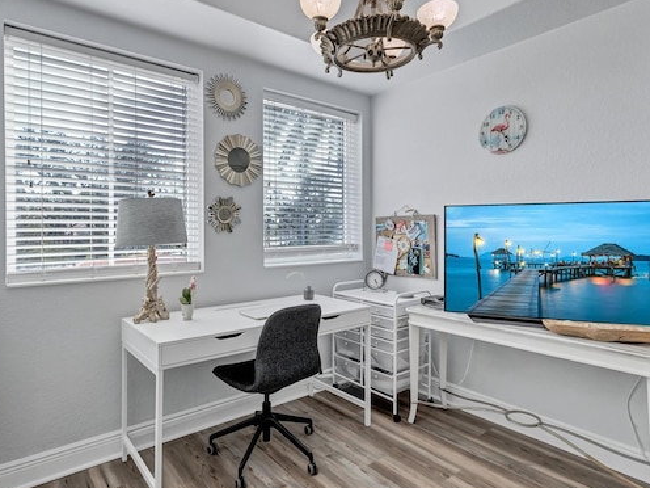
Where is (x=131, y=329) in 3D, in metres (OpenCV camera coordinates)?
(-1.07, 0.47, 2.30)

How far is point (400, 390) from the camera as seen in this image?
3.30 m

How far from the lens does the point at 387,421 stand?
115 inches

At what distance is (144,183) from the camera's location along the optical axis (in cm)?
256

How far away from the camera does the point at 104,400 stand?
2416mm

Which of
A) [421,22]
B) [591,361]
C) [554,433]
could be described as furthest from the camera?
[554,433]

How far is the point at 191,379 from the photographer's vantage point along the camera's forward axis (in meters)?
2.75

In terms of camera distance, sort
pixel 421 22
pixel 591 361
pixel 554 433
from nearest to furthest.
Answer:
pixel 421 22 → pixel 591 361 → pixel 554 433

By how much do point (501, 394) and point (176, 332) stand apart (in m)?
2.19

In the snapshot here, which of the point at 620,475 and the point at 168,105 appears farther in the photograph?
the point at 168,105

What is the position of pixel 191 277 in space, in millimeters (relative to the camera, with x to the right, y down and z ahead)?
(-874, 217, 2725)

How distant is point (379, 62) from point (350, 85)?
6.19ft

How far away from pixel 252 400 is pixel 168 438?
0.60 metres

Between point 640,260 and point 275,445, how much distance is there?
7.48 feet

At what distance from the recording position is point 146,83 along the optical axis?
8.38ft

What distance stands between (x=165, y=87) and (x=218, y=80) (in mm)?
348

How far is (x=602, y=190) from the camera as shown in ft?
8.03

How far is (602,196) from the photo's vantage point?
8.04 feet

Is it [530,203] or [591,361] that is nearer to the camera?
[591,361]

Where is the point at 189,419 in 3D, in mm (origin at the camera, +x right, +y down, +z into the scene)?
(-885, 1135, 2735)

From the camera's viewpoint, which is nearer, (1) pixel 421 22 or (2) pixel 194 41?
(1) pixel 421 22

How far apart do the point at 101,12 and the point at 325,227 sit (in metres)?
2.17

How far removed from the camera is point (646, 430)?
2.32 metres
